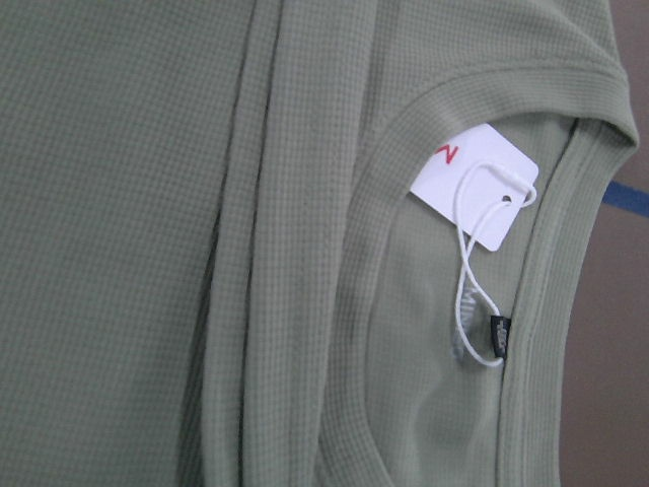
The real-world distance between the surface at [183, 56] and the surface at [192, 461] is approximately 0.125 metres.
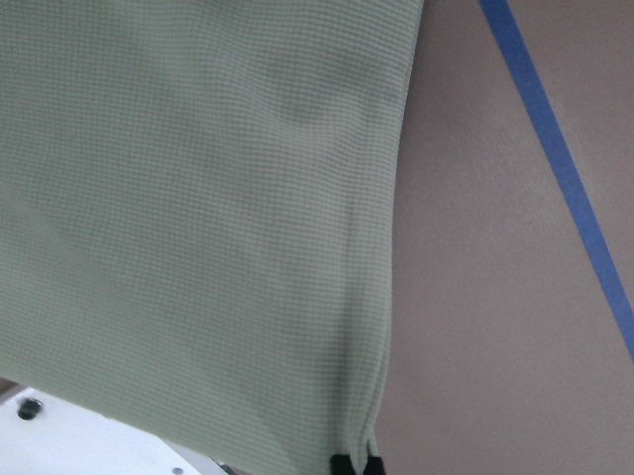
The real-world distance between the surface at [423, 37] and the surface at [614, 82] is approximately 0.091 metres.
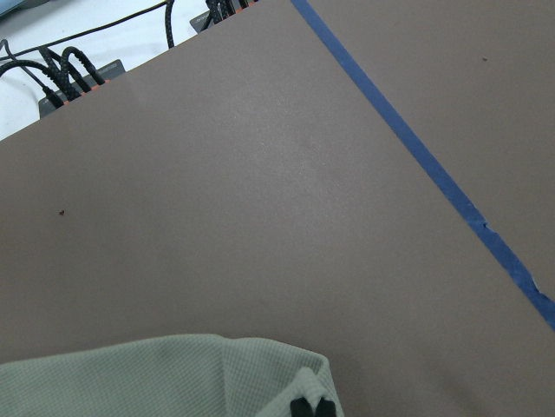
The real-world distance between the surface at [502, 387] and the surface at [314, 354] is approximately 0.095 metres.
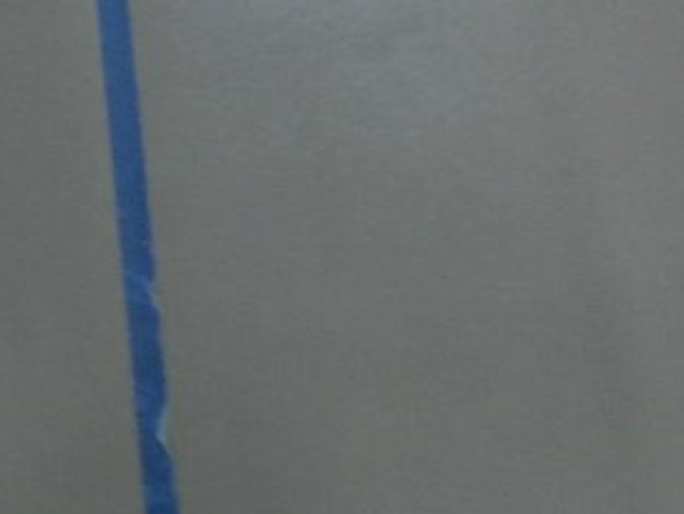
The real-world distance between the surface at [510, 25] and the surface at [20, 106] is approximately 0.153 metres.
